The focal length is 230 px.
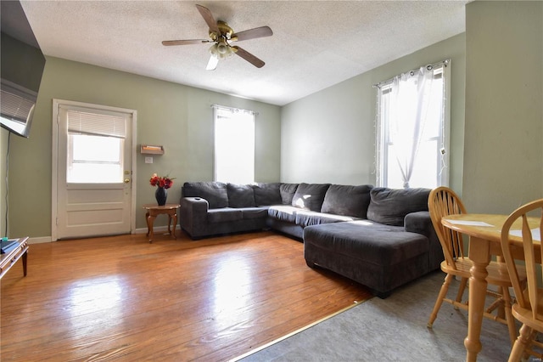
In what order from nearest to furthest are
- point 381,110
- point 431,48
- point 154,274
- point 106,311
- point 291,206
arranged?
1. point 106,311
2. point 154,274
3. point 431,48
4. point 381,110
5. point 291,206

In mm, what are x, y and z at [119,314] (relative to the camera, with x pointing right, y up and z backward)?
(-1078, -946, -1642)

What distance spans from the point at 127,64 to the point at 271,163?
10.6 ft

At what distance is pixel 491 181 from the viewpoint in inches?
83.0

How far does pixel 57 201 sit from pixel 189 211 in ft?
6.22

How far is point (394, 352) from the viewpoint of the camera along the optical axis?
131 centimetres

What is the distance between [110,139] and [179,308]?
324 cm

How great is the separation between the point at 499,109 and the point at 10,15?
367 centimetres

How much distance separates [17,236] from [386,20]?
5.35 metres

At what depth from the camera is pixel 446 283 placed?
1503mm

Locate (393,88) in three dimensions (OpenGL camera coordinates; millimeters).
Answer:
(1710, 1293, -3258)

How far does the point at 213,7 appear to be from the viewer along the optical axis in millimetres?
2275

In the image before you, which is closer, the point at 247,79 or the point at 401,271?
the point at 401,271

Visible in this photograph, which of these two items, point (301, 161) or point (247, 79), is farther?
point (301, 161)

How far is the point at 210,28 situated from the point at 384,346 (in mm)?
2941

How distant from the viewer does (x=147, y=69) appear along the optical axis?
12.1ft

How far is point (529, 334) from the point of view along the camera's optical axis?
3.09 feet

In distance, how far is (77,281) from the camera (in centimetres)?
214

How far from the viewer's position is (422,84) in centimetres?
293

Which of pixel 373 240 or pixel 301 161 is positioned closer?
pixel 373 240

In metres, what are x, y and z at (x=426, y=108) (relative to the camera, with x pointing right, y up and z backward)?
(1.94, 0.91, -2.90)

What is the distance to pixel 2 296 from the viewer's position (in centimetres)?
183

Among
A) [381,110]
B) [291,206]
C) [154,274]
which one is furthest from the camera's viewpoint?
[291,206]
